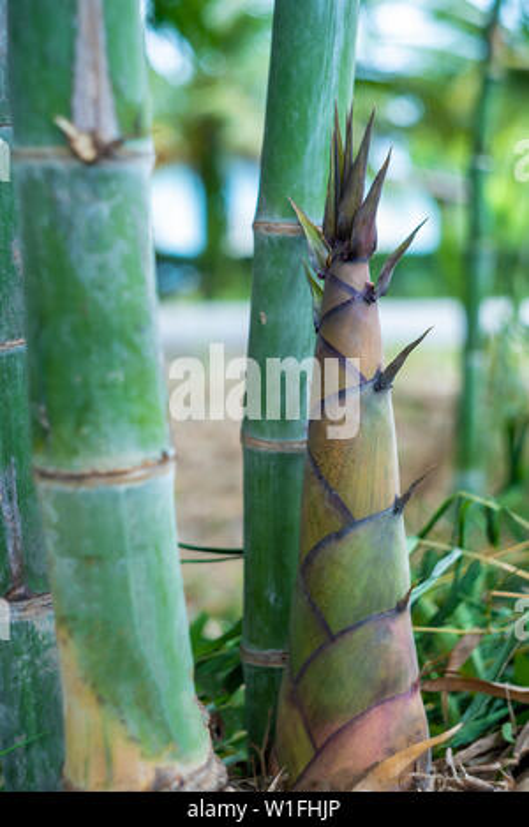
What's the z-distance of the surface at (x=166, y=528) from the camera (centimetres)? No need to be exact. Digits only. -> 87
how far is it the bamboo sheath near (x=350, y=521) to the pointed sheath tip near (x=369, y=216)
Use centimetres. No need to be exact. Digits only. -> 20
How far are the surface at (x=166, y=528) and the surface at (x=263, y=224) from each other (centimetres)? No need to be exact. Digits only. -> 26
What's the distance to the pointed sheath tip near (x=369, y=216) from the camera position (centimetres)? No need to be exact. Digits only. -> 89
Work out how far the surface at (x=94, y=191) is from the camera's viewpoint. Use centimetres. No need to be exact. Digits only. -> 81
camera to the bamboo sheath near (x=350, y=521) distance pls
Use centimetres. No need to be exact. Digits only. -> 91
